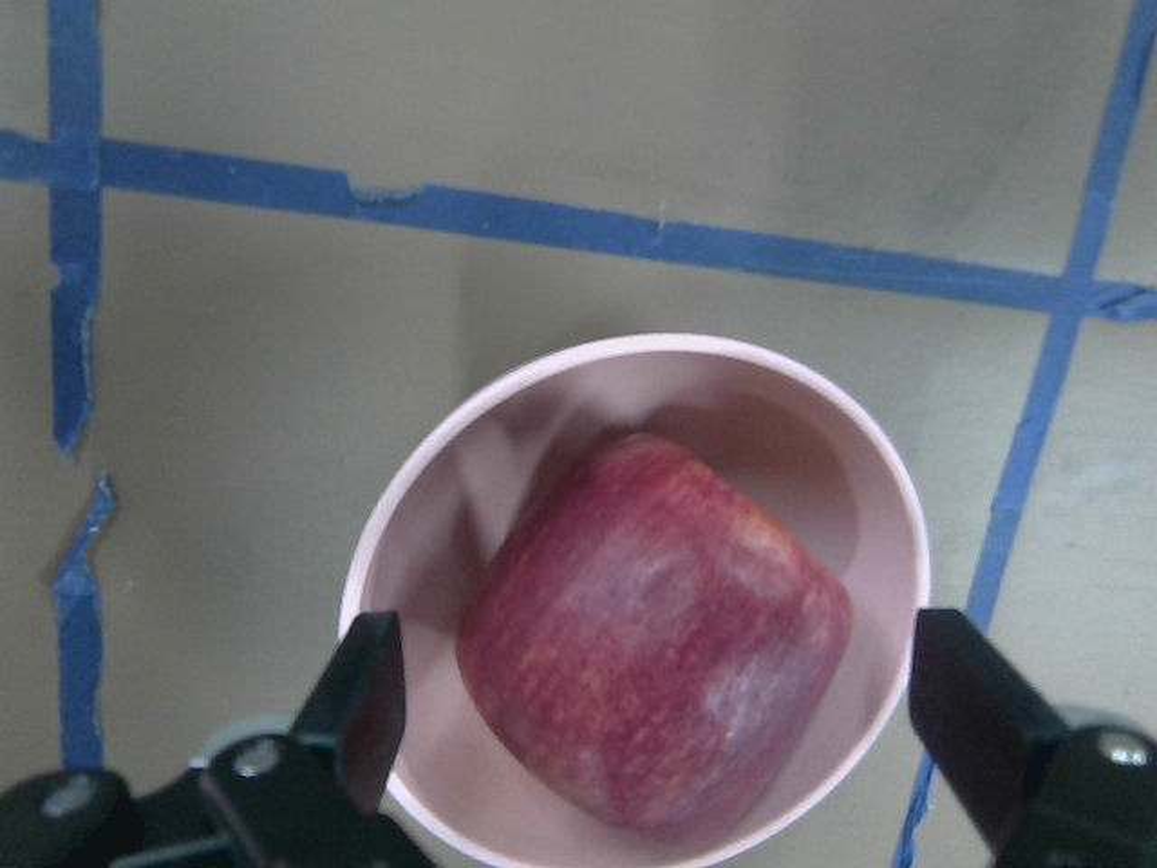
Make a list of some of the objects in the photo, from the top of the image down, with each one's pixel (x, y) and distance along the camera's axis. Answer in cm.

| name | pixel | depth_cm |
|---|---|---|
| pink bowl | [772, 425] | 18.9 |
| red apple | [648, 641] | 16.1 |

